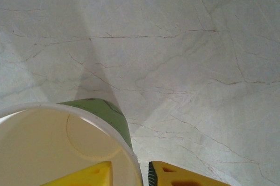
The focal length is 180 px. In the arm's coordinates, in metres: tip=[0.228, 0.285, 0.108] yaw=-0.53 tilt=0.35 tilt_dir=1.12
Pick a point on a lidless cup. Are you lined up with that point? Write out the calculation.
Lidless cup: pixel (41, 143)
Spot straight below the gripper: (133, 126)
Offset right in the picture ≈ -0.066 m
Offset up in the picture ≈ 0.001 m
Picture right, in the arm's axes = (cos(yaw), sin(yaw)) = (cos(-0.53), sin(-0.53)) = (0.863, -0.506)
Picture up, in the arm's axes = (-sin(yaw), cos(yaw)) = (0.506, 0.863)
Move = offset right × picture right + offset up × picture up = -0.066 × (0.863, -0.506) + 0.001 × (0.506, 0.863) = (-0.056, 0.034) m
New position = tip + move = (0.228, 0.285) + (-0.056, 0.034) = (0.172, 0.319) m
Length of the move = √((-0.056)² + 0.034²) = 0.066 m
Lined up (within 0.02 m)? 0.066 ≥ 0.02, so no
